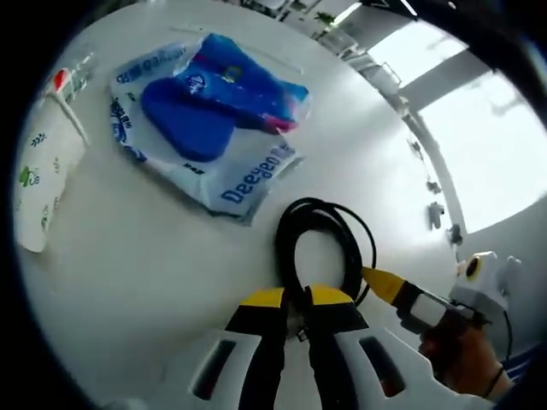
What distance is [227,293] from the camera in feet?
0.349

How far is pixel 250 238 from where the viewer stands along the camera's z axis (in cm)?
12.9

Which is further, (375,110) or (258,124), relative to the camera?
(375,110)

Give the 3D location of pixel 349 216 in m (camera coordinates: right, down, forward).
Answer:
(0.067, 0.007, 0.205)

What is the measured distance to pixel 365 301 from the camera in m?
0.178

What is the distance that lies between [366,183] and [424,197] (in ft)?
1.446

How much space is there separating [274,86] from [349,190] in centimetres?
15.4

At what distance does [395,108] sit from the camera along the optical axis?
1517 millimetres

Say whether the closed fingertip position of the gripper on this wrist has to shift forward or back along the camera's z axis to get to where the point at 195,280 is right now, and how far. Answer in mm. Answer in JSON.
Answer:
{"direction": "back", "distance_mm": 27}

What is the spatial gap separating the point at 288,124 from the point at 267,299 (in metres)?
0.157

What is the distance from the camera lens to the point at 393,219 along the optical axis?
0.925ft

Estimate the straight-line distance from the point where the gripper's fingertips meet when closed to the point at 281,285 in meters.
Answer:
0.010

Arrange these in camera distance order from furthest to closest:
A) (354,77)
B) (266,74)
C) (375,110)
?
(354,77)
(375,110)
(266,74)

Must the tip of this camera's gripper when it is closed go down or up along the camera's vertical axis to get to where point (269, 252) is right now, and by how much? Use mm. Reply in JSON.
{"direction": "up", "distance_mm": 19}

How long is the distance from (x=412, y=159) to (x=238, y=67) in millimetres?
732

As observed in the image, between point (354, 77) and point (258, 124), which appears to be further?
point (354, 77)

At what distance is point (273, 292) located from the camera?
101mm

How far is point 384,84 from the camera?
4.925ft

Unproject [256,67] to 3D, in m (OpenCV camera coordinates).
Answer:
(-0.035, -0.145, 0.140)

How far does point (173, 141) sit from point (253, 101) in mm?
85

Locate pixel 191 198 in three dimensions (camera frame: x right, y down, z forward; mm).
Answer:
(-70, -9, 112)

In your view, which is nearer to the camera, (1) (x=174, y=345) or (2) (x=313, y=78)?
(1) (x=174, y=345)

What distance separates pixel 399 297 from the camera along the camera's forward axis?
0.432ft

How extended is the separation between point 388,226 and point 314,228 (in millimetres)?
165

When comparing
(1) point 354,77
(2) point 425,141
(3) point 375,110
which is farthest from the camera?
(2) point 425,141

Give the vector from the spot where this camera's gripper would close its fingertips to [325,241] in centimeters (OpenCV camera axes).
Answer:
(3.4, -2.2, 4.6)

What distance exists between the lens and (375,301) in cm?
18.9
